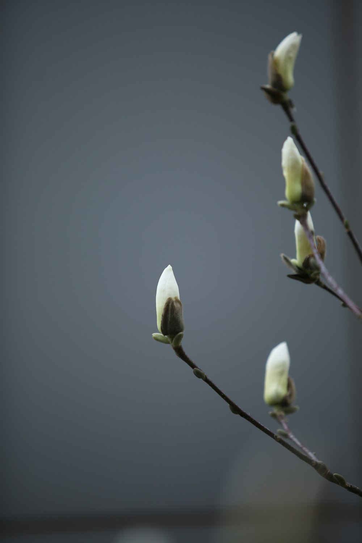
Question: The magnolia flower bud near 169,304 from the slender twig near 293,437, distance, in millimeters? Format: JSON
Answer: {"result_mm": 113}

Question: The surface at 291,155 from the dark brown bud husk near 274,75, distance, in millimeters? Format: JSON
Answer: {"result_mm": 40}

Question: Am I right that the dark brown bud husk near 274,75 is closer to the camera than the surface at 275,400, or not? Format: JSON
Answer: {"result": true}

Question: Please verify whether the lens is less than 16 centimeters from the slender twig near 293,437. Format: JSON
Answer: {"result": false}

